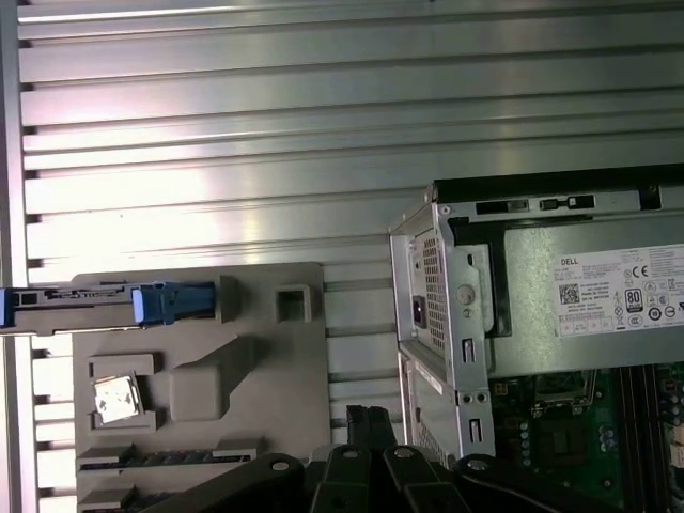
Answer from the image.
Operator: From the camera, how far is the surface at (114, 88)?
Robot: Around 378 mm
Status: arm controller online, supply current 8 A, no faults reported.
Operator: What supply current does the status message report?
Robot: The reported supply current is 8 A.
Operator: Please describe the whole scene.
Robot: An opened Dell computer sits on the right of a ribbed metal surface, with its labelled power supply and part of a green circuit board in view. On the left is a grey fixture with shaped slots holding a small silver square part and some long, dark parts, and a dark bar with blue ends lies along its upper part. The black fingers of a gripper reach in from the bottom edge.
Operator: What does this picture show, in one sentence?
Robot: It shows a black gripper above a metal work surface that holds an open desktop computer and a grey parts holder.
Operator: How far is the surface at (157, 125) away from the point at (102, 302)?
Robot: Around 220 mm
Operator: Please tell me the depth of the surface at (157, 125) as seen from the camera.
Robot: Around 378 mm
Operator: What's the distance to the point at (102, 302) from the camera position?
Robot: Around 216 mm
